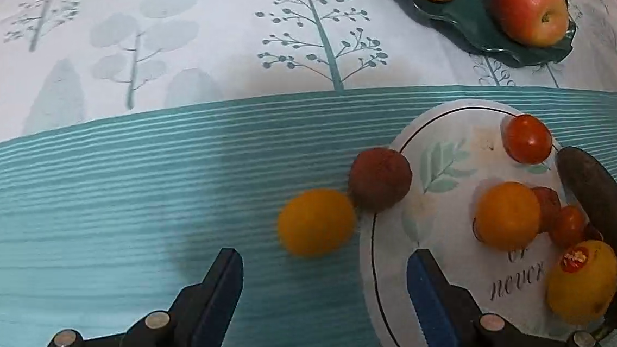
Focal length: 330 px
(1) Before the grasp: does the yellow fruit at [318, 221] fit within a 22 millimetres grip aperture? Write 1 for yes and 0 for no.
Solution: 0
